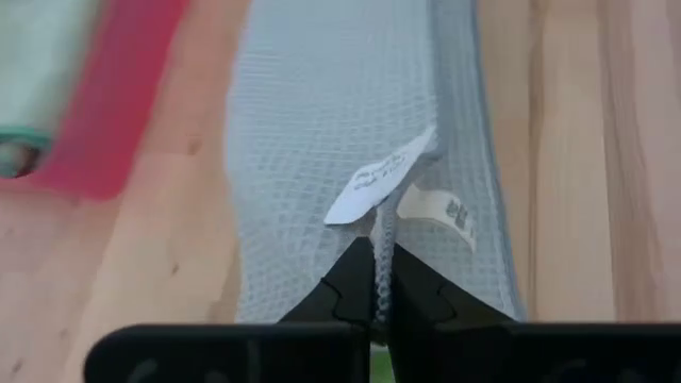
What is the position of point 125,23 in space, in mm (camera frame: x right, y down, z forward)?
(-176, -138, 275)

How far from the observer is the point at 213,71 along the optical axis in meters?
0.277

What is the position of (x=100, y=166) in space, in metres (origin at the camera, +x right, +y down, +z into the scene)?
(-0.182, -0.021, 0.256)

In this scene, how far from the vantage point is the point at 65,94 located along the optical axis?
252 mm

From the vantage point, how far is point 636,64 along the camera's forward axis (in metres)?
0.238

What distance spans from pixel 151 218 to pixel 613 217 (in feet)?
1.001

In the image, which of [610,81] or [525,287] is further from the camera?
[610,81]

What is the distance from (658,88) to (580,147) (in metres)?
0.070

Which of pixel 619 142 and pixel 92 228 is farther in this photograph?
pixel 92 228

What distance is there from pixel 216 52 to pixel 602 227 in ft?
1.005

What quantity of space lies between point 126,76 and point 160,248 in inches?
5.59

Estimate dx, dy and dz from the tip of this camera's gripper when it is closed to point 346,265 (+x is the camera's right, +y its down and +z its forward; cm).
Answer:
(-0.9, -0.2, -2.6)

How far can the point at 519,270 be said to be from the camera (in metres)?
0.206

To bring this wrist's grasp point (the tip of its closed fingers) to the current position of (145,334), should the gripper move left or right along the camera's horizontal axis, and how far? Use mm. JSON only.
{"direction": "left", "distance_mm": 30}

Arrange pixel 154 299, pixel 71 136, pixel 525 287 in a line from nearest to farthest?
pixel 525 287 < pixel 154 299 < pixel 71 136

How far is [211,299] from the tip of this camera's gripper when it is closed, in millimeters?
156

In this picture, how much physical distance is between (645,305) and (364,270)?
207mm

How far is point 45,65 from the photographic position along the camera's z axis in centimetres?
25.0

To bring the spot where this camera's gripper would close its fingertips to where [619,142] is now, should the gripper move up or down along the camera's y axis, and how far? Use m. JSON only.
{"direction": "up", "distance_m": 0.054}

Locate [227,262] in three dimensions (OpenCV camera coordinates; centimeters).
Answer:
(-7.7, 4.5, 22.8)

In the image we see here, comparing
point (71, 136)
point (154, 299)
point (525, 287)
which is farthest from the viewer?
point (71, 136)

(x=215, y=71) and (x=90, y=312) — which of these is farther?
(x=215, y=71)

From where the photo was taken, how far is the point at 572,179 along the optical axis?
0.219 meters

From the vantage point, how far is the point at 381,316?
84mm

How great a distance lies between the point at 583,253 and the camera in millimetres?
205

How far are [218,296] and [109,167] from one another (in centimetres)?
13.3

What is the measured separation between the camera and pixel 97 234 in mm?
245
